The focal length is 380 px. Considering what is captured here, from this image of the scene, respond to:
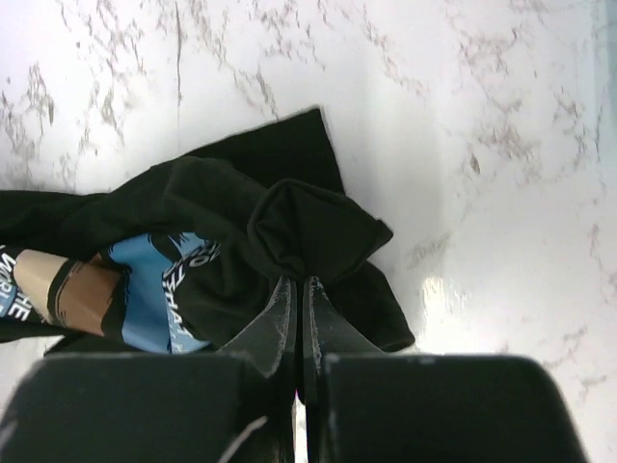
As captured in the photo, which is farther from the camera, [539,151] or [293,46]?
[293,46]

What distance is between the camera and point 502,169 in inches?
10.65

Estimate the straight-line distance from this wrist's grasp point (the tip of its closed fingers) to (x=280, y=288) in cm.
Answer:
2.3

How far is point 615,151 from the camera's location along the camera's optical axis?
0.839 feet

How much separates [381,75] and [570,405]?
0.28 m

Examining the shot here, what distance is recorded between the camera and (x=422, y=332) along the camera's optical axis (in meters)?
0.28

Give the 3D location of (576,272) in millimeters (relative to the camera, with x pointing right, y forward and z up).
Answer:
(188, 260, -28)

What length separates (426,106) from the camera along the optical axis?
0.28 m

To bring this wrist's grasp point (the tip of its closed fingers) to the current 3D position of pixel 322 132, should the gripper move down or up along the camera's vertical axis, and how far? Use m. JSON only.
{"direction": "up", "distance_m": 0.099}

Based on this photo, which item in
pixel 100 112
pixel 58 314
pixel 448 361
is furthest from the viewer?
pixel 100 112

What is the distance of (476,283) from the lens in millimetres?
274

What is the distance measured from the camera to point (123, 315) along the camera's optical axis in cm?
27.8

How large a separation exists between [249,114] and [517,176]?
21.1 cm

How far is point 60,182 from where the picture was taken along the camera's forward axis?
35.1 cm

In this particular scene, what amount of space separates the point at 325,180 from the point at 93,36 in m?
0.26

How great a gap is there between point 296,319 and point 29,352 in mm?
380

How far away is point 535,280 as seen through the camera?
0.27m

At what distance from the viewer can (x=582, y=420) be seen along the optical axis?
0.850ft

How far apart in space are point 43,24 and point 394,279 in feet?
1.31

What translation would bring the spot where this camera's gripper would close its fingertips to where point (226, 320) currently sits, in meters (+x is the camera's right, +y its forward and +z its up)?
(-0.049, 0.088, -0.035)

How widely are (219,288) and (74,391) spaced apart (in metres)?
0.21

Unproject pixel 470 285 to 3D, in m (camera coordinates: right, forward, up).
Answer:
(0.120, 0.275, -0.039)

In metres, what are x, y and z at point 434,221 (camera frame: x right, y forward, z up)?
(0.095, 0.280, 0.008)

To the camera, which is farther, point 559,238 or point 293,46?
point 293,46

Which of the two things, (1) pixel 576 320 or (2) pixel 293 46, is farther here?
(2) pixel 293 46

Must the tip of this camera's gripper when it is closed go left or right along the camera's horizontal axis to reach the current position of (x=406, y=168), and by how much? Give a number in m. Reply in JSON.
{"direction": "right", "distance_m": 0.077}

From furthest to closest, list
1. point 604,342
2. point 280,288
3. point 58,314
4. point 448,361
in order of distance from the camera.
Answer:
point 58,314, point 604,342, point 280,288, point 448,361
